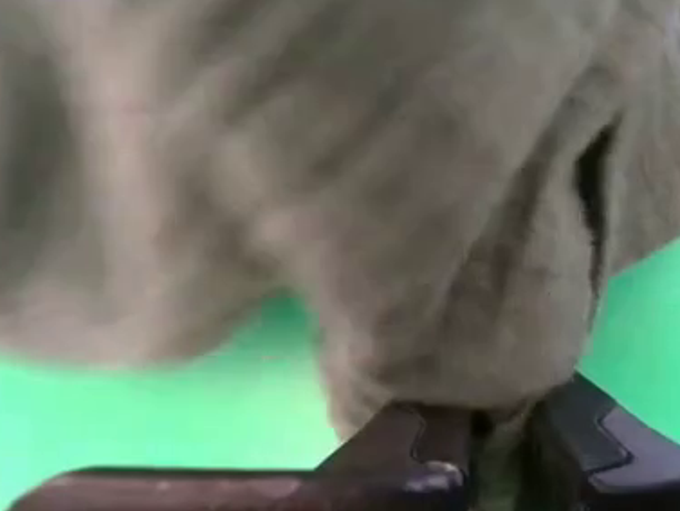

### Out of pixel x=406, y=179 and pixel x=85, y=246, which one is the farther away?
pixel x=85, y=246

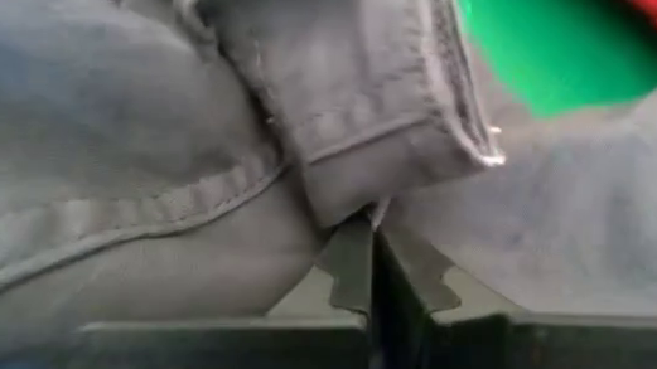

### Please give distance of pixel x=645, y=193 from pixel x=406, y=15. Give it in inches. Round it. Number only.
5

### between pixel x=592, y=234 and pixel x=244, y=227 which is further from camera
pixel x=592, y=234

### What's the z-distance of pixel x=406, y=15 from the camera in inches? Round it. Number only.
4

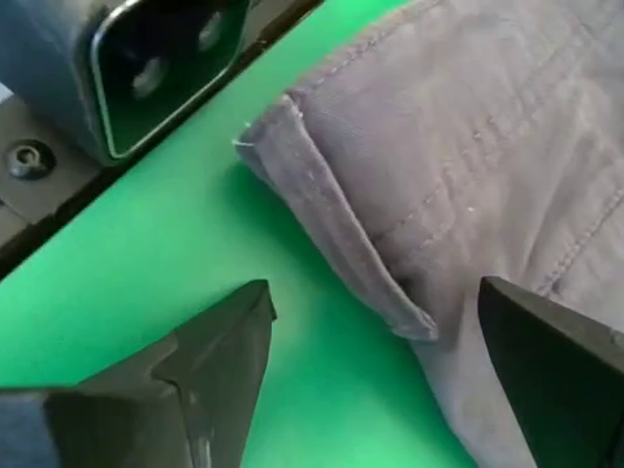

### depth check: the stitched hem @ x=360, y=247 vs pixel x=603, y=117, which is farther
pixel x=603, y=117

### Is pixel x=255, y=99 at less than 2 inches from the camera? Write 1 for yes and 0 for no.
0

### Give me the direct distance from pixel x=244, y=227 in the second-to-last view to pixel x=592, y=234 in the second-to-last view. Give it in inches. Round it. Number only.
5

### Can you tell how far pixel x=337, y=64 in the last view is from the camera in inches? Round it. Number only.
3

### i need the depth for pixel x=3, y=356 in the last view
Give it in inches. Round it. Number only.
3

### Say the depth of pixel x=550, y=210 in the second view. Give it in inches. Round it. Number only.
6

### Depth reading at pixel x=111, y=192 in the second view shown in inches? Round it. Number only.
4

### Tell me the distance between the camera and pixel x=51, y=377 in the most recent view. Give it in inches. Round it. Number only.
3

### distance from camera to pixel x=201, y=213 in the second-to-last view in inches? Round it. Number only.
4

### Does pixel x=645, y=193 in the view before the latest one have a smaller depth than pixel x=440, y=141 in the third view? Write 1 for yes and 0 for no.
0

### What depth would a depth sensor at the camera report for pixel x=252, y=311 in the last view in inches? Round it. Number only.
3

